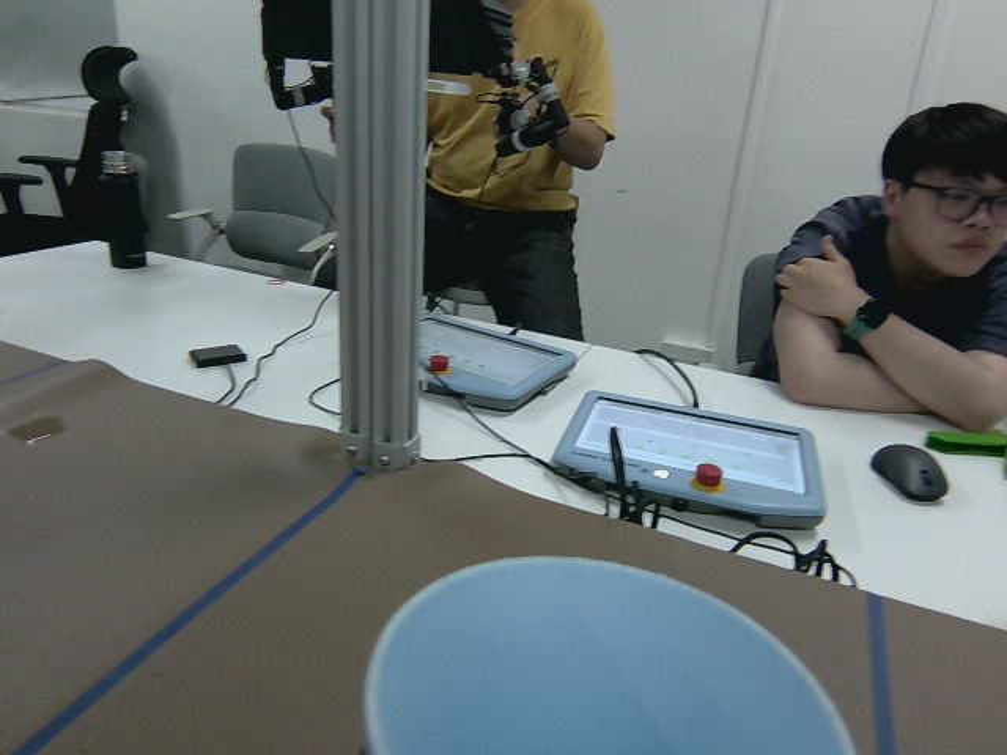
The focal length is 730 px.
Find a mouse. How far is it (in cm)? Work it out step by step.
Pixel: (914, 472)
Opposite edges: (884, 447), (942, 495)
Apparent size = √((942 − 884)² + (495 − 447)²) = 75 px
True size ≈ 8.9 cm
Distance from the camera = focal length × true size ÷ apparent size = 730 × 8.9 ÷ 75 = 86.6 cm
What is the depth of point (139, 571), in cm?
48.2
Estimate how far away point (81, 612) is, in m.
0.44
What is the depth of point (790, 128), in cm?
216.5
